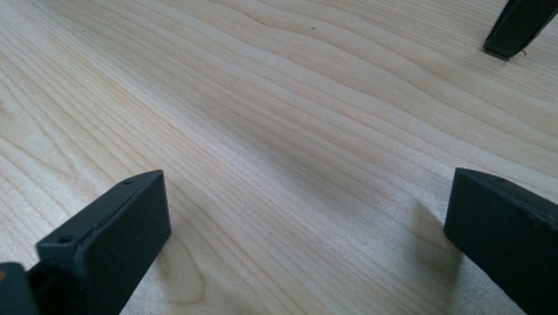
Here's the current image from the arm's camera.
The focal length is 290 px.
Seen from the camera, pixel column 236, row 144 lies at a depth of 0.12 metres.
Seen from the camera, pixel column 335, row 98 lies at a depth of 0.14 metres.
Seen from the camera, pixel column 385, row 187 lies at a depth of 0.11 metres.
Seen from the camera, pixel column 414, row 83 lies at a depth of 0.14 metres.
Seen from the camera, pixel column 24, row 177 lies at a depth of 0.12 metres.
